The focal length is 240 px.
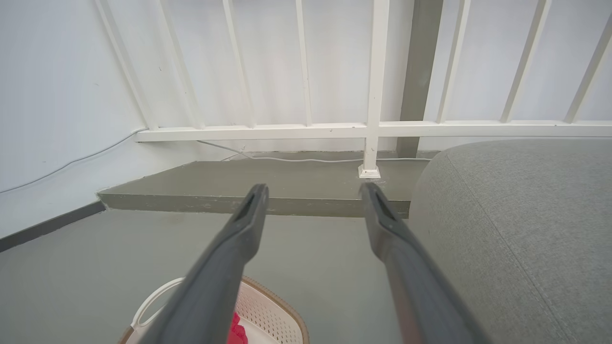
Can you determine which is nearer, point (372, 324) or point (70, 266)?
point (372, 324)

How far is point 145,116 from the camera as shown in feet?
2.655

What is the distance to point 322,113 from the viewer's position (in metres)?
0.977

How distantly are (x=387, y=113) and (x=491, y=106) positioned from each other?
1.259 ft

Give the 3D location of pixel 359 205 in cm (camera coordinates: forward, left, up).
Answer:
(71.4, -16.4, -10.4)

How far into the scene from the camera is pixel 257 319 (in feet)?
1.548

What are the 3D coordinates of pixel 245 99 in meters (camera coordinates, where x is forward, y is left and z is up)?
(0.728, 0.187, 0.225)

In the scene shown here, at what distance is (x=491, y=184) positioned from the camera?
322 millimetres

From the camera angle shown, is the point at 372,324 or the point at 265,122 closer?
the point at 372,324

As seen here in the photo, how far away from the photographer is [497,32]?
0.739 metres

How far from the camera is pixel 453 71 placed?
62.6 centimetres

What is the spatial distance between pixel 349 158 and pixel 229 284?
888 millimetres

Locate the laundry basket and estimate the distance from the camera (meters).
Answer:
[272, 310], 0.429 meters

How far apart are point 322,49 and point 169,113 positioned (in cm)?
62.5

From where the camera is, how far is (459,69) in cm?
81.7

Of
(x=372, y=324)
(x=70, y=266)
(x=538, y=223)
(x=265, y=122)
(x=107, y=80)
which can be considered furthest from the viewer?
(x=265, y=122)

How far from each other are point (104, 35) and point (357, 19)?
809 millimetres

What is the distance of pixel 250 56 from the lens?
88.8cm
